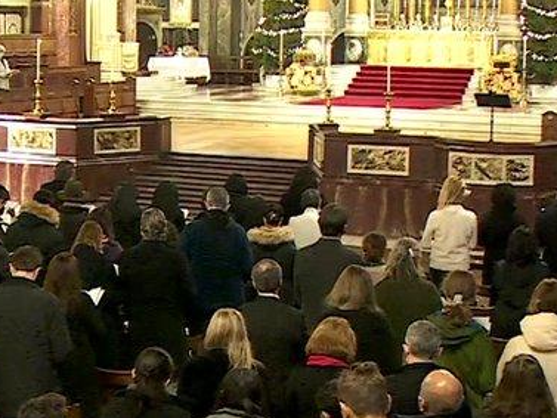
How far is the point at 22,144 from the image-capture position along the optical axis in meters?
16.0

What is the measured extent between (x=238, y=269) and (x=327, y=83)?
1661 centimetres

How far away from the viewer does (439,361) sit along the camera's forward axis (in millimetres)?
5755

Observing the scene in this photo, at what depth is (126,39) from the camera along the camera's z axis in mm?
29530

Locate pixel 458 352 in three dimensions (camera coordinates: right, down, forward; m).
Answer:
(0.85, 0.68, 5.86)

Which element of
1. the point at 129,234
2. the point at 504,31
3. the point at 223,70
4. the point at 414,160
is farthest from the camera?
the point at 223,70

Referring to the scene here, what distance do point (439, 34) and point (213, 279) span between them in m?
20.0

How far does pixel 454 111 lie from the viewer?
74.7 feet

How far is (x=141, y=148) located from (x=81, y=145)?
115cm

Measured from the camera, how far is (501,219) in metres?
9.96

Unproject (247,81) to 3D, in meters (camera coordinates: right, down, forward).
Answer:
(-0.76, -3.10, 29.32)

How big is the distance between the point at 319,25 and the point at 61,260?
20.8 m

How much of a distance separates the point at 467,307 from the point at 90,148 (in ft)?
35.0

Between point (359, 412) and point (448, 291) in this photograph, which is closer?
point (359, 412)

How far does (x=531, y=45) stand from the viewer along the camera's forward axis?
23683 mm

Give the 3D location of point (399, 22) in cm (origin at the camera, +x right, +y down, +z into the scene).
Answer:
(277, -428, 2782)

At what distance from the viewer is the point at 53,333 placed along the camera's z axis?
5.96 metres

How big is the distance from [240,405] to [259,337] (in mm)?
1427

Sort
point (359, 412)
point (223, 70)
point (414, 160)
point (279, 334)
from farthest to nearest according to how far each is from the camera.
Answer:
point (223, 70) > point (414, 160) > point (279, 334) > point (359, 412)

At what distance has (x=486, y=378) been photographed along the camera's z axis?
587 cm

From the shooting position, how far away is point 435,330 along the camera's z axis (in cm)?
508

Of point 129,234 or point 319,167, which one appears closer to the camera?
point 129,234

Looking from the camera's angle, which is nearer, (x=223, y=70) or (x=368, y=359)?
(x=368, y=359)
